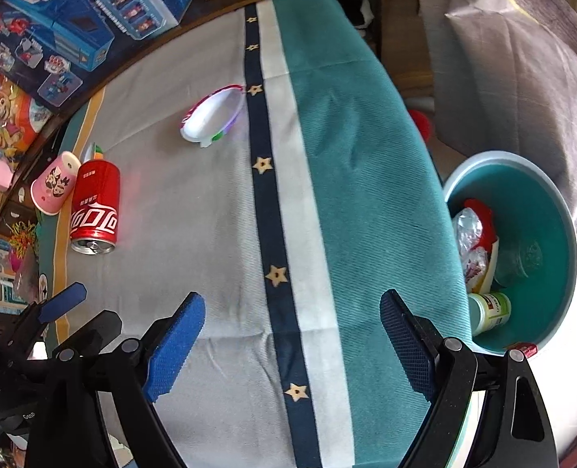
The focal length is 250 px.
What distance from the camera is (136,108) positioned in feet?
0.917

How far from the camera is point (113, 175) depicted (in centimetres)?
22.3

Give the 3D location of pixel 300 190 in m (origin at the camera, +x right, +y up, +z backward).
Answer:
(0.009, 0.033, -0.188)

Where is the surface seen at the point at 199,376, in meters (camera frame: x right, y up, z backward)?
(-0.075, -0.120, -0.176)

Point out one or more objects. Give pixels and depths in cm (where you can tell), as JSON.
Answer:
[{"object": "bottle", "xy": [491, 312], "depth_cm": 21.7}, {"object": "bin", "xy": [556, 211]}]

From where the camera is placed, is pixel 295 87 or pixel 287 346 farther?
pixel 295 87

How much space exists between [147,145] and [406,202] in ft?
0.917

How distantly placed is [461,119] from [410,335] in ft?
1.471

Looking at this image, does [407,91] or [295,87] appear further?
[407,91]

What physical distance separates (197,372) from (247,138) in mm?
209

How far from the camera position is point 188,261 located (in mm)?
200

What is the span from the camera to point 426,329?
77 millimetres

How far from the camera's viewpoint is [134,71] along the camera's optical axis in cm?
31.6

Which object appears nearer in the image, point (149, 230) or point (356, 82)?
point (356, 82)

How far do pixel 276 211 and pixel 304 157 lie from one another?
4.9cm

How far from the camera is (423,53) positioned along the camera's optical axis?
15.47 inches

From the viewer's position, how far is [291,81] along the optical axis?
215 millimetres

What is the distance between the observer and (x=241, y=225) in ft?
0.637
